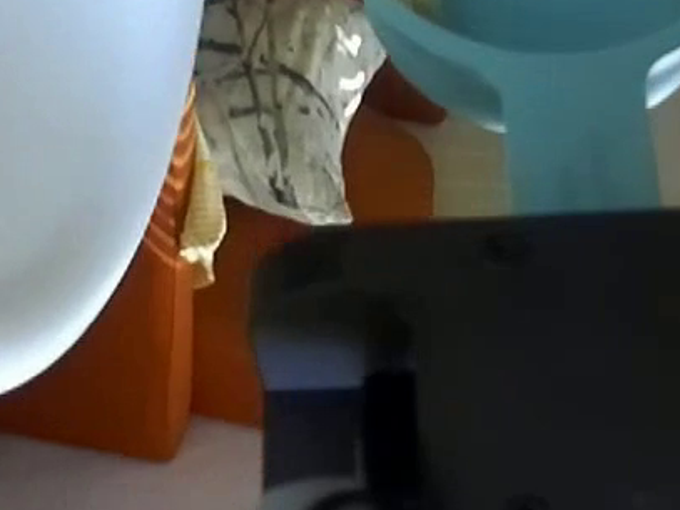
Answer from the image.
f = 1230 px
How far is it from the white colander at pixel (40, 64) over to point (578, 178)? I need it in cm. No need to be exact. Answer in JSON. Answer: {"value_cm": 19}
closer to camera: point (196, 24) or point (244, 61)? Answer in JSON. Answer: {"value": "point (196, 24)"}
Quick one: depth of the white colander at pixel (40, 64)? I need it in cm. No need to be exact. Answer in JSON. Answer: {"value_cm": 32}
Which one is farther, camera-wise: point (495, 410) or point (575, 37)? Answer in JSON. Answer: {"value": "point (575, 37)"}
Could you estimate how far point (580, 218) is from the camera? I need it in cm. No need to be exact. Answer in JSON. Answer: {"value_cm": 16}
